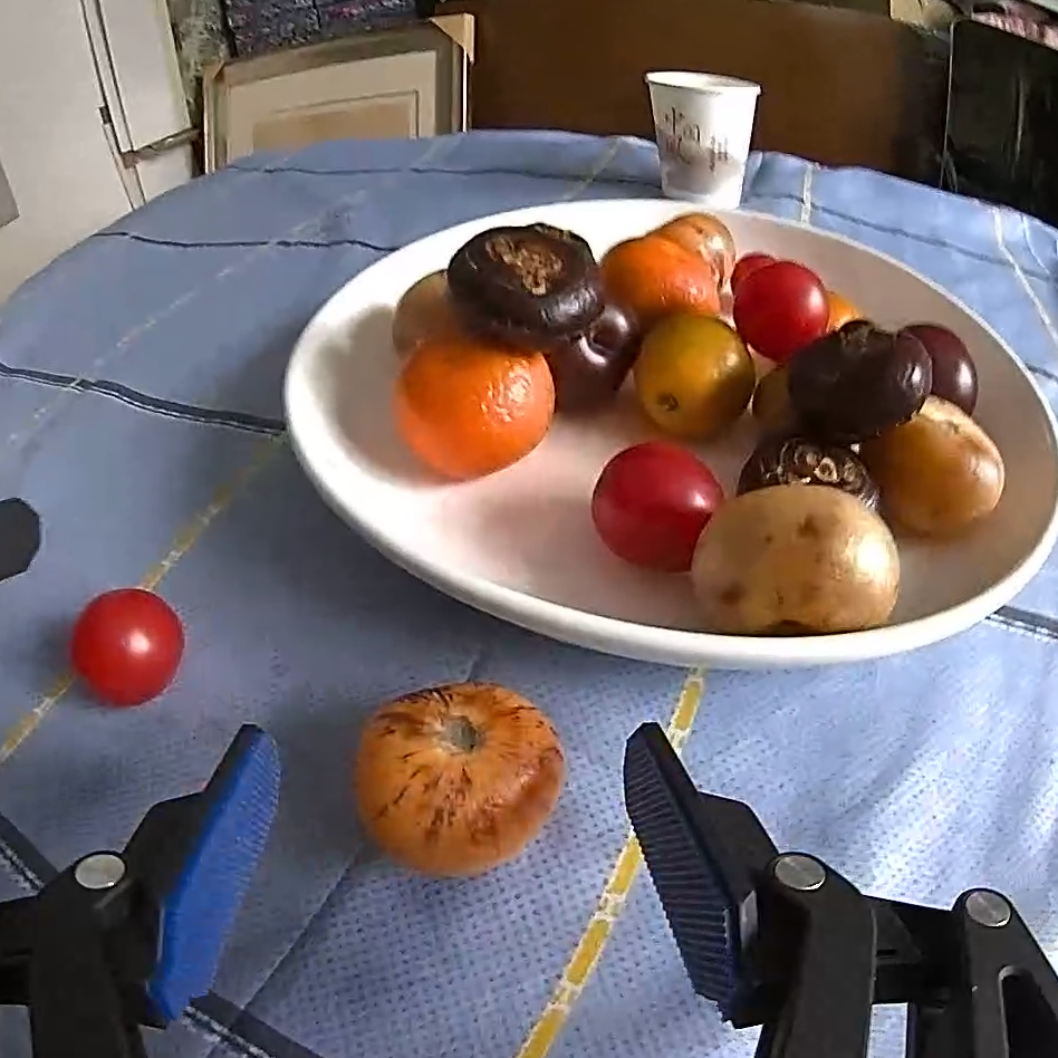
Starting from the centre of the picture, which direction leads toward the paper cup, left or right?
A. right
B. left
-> A. right
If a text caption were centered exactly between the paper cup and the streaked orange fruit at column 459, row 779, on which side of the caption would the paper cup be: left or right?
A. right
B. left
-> A. right
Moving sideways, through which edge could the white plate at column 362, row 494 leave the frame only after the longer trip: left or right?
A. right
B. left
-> A. right
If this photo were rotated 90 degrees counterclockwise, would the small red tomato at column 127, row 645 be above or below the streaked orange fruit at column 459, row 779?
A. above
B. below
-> B. below
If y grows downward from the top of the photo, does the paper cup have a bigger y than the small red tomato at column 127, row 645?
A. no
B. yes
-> A. no
